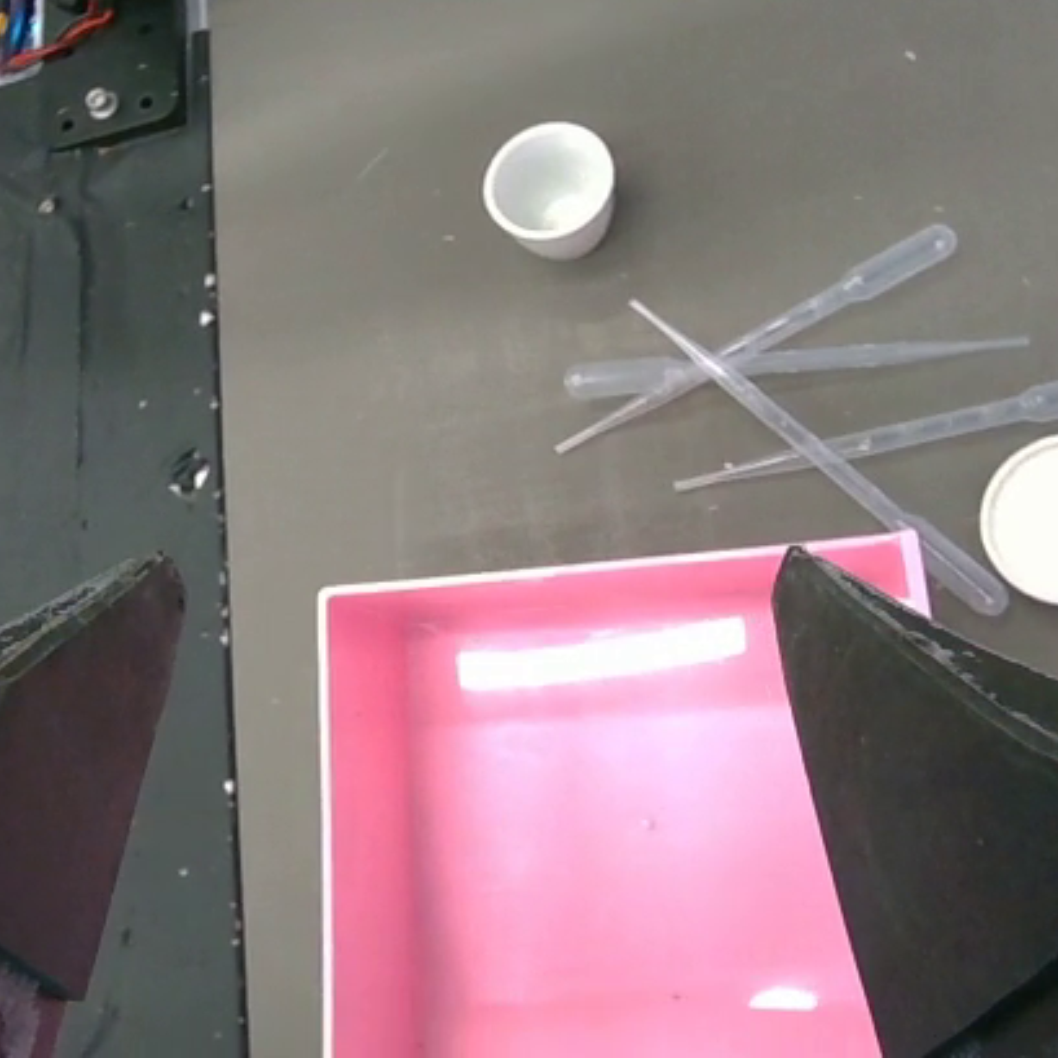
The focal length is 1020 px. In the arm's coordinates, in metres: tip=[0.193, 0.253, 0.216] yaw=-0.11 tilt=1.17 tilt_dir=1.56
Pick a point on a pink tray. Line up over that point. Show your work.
Pink tray: pixel (580, 870)
Spot straight below the gripper: (621, 675)
Error right in the image ~ -0.015 m
Error up in the image ~ -0.061 m
Image right, in the arm's axes = (cos(yaw), sin(yaw)) = (cos(-0.11), sin(-0.11)) = (0.994, -0.110)
Image up, in the arm's axes = (-sin(yaw), cos(yaw)) = (0.110, 0.994)
Move = error right * image right + error up * image up = -0.015 * (0.994, -0.110) + (-0.061) * (0.110, 0.994) = (-0.022, -0.059) m
Target = tip + move = (0.193, 0.253) + (-0.022, -0.059) = (0.171, 0.194) m
Distance to move = sqrt((-0.022)**2 + (-0.059)**2) = 0.063 m
Lined up before the move (within 0.02 m)? 0.063 >= 0.02, so no
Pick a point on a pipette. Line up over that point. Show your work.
Pipette: pixel (953, 565)
Spot straight below the gripper: (621, 675)
Error right in the image ~ 0.108 m
Error up in the image ~ 0.032 m
Image right, in the arm's axes = (cos(yaw), sin(yaw)) = (cos(-0.11), sin(-0.11)) = (0.994, -0.110)
Image up, in the arm's axes = (-sin(yaw), cos(yaw)) = (0.110, 0.994)
Move = error right * image right + error up * image up = 0.108 * (0.994, -0.110) + 0.032 * (0.110, 0.994) = (0.111, 0.020) m
Target = tip + move = (0.193, 0.253) + (0.111, 0.020) = (0.304, 0.273) m
Distance to move = sqrt(0.111**2 + 0.020**2) = 0.113 m
Lined up before the move (within 0.02 m)? 0.113 >= 0.02, so no
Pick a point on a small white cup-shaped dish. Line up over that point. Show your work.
Small white cup-shaped dish: pixel (549, 179)
Spot straight below the gripper: (621, 675)
Error right in the image ~ -0.019 m
Error up in the image ~ 0.177 m
Image right, in the arm's axes = (cos(yaw), sin(yaw)) = (cos(-0.11), sin(-0.11)) = (0.994, -0.110)
Image up, in the arm's axes = (-sin(yaw), cos(yaw)) = (0.110, 0.994)
Move = error right * image right + error up * image up = -0.019 * (0.994, -0.110) + 0.177 * (0.110, 0.994) = (0.001, 0.178) m
Target = tip + move = (0.193, 0.253) + (0.001, 0.178) = (0.194, 0.431) m
Distance to move = sqrt(0.001**2 + 0.178**2) = 0.178 m
Lined up before the move (within 0.02 m)? 0.178 >= 0.02, so no
